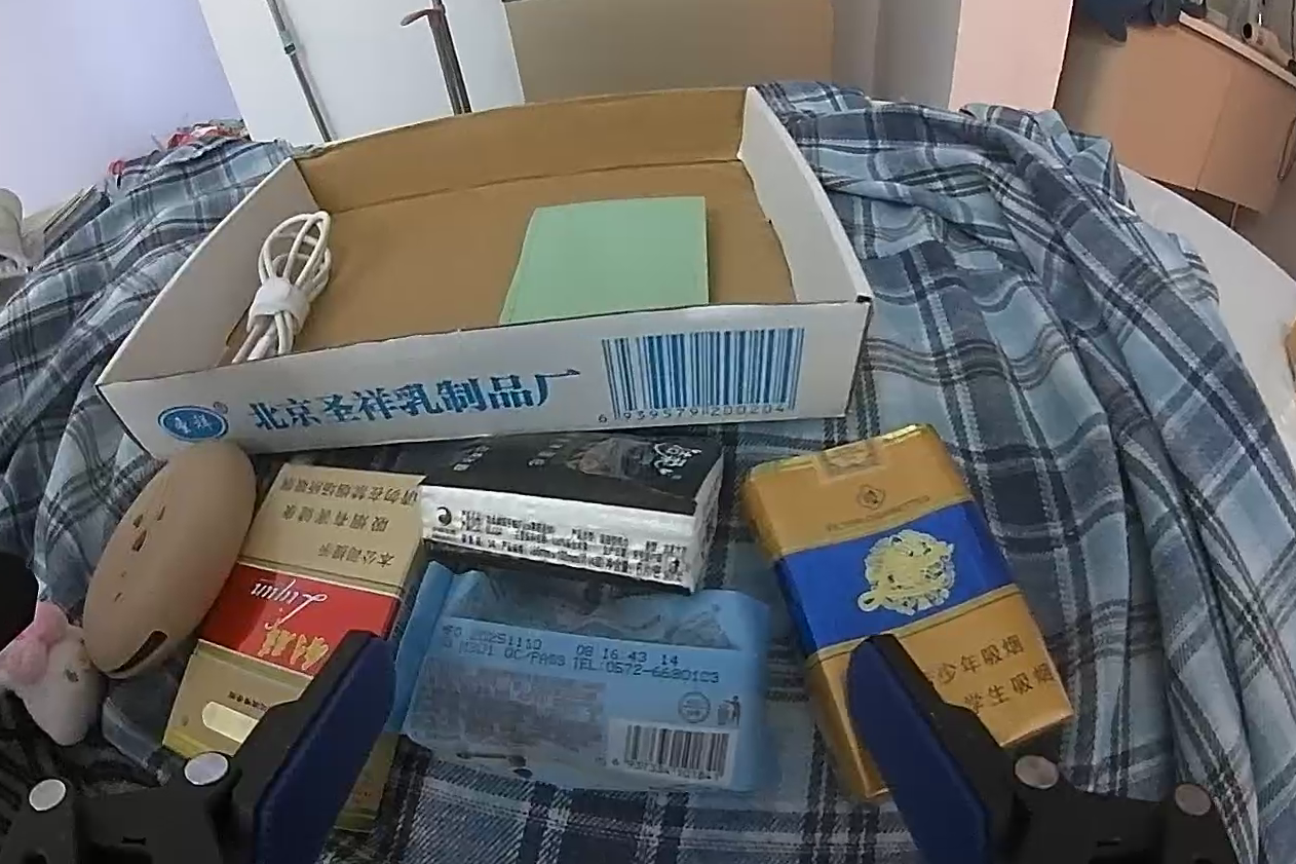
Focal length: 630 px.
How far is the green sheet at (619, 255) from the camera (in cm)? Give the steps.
Actual size ≈ 7.1 cm
Edge pixels: (514, 266), (708, 247)
Size in pixels = sqrt((708 - 514)^2 + (266 - 247)^2) = 195 px
Depth = focal length * actual size / size in pixels = 630 * 7.1 / 195 = 22.9 cm
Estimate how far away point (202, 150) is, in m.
0.34
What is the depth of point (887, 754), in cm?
8.8
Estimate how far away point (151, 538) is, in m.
0.15
